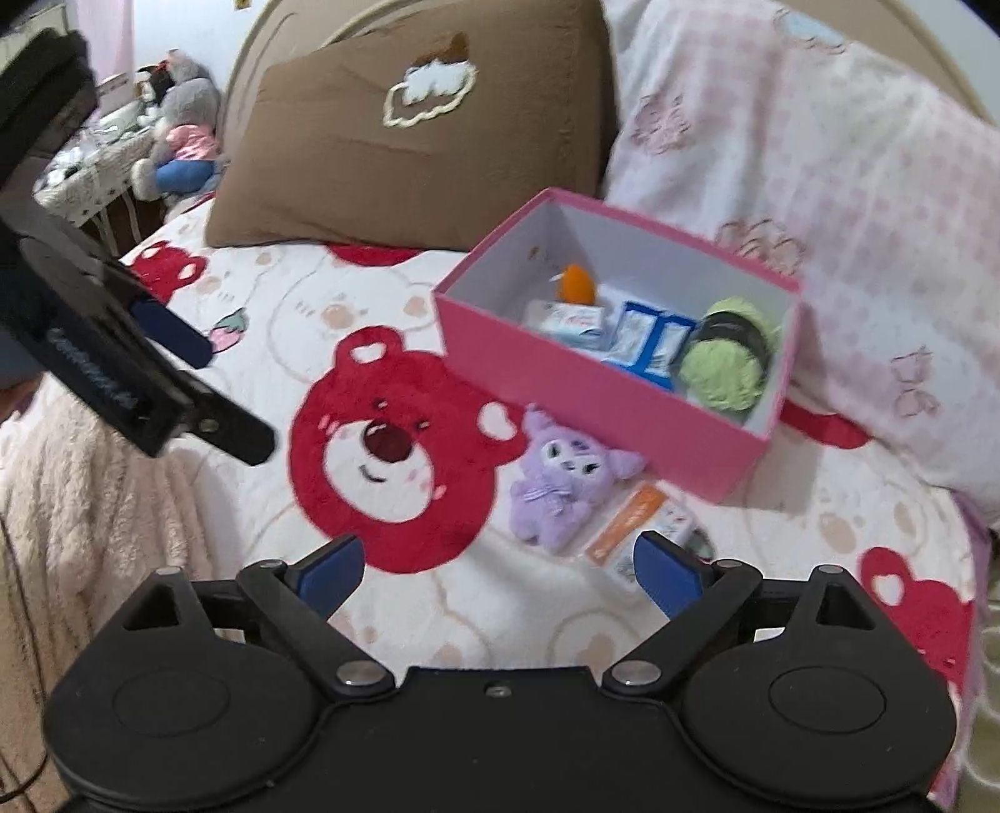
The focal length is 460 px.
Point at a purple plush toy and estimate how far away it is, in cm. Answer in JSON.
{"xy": [570, 473], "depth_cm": 35.6}
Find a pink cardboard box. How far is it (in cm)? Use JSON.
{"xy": [644, 261], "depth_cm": 45.3}
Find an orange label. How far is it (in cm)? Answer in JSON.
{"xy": [644, 503], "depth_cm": 34.1}
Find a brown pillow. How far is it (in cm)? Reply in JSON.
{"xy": [519, 80], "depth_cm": 40.5}
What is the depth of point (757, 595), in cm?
7.6
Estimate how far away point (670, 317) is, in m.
0.46
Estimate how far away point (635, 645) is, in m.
0.30
